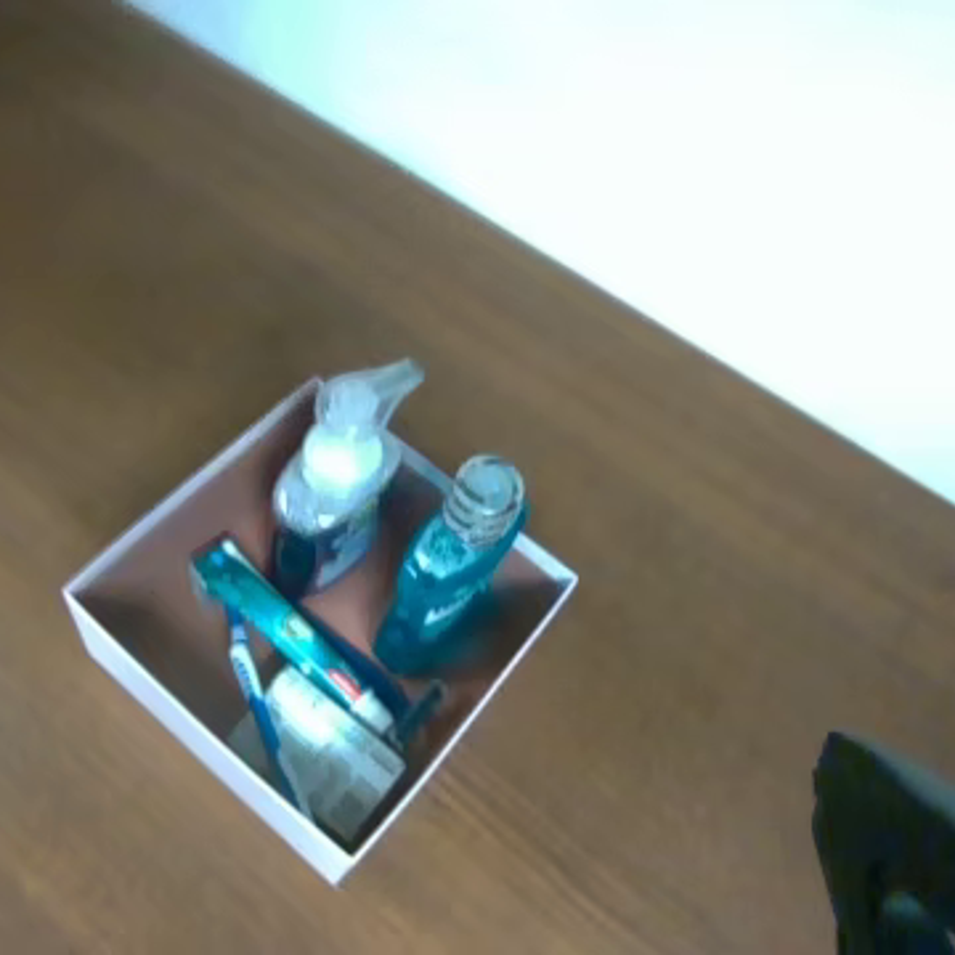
Prompt: How much more forward travel do the fingers need to be level with the blue mouthwash bottle at [462, 545]?
Response: 0.289 meters

Prompt: The blue mouthwash bottle at [462, 545] sideways from the fingers: how far?
Response: Right: 0.048 meters

Prompt: Which is closest to the gripper fingers — the toothbrush at [234, 619] or the soap pump bottle at [332, 478]?
Response: The soap pump bottle

